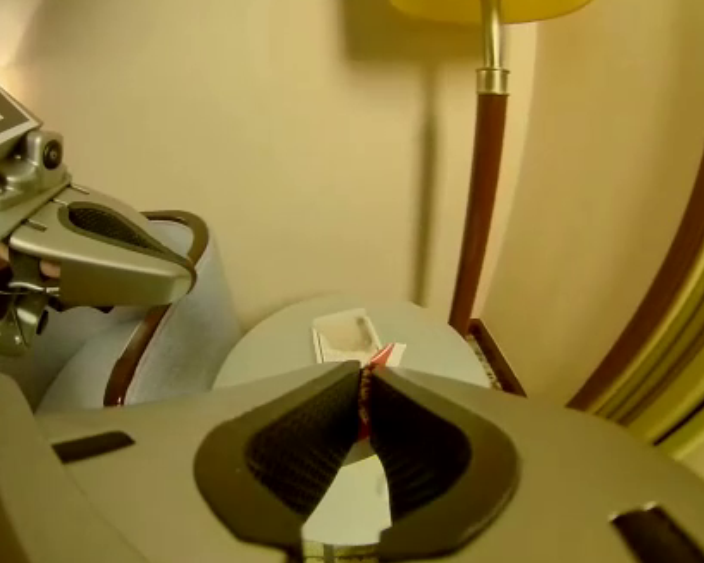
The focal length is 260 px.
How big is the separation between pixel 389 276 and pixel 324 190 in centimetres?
41.1

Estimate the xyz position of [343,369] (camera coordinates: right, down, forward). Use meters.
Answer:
(-0.004, 0.038, 0.113)

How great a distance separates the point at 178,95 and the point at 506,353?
145.2cm

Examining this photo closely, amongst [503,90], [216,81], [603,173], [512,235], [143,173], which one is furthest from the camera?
[512,235]

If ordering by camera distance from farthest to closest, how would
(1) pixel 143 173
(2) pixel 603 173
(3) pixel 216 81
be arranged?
1. (1) pixel 143 173
2. (3) pixel 216 81
3. (2) pixel 603 173

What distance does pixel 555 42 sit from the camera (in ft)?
1.34

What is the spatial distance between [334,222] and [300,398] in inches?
30.39

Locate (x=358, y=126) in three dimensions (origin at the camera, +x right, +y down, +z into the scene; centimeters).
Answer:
(1.6, -42.9, 63.9)

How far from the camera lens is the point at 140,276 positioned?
12.0 centimetres

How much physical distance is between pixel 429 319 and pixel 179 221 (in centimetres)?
74.8

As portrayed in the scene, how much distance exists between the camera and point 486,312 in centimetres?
111.2

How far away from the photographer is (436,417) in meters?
0.07

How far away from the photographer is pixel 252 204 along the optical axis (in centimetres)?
75.8

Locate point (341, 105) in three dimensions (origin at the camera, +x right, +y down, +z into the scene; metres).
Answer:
(-0.034, -0.471, 0.600)

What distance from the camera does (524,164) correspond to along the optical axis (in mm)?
706

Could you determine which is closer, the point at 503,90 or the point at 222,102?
the point at 503,90

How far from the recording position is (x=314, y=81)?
21.85 inches

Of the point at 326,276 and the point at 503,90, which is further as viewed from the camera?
the point at 326,276

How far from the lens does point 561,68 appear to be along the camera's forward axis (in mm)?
428

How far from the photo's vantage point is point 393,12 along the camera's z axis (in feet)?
1.46

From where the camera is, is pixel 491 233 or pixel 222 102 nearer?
pixel 222 102

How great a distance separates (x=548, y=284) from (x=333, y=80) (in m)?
0.88

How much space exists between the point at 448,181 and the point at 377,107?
327 mm
